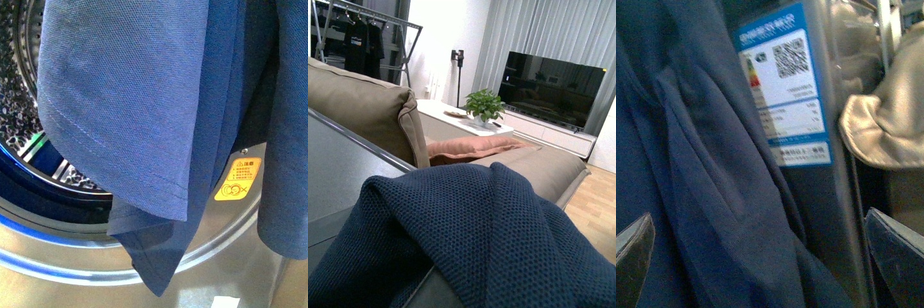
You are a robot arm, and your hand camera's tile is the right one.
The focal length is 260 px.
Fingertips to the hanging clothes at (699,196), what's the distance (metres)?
about 0.063 metres
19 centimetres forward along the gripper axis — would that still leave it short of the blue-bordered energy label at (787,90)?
nope
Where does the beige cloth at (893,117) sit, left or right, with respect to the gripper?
right
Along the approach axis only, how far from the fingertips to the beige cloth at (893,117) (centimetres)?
about 11.3 centimetres
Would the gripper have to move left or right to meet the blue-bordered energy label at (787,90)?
right
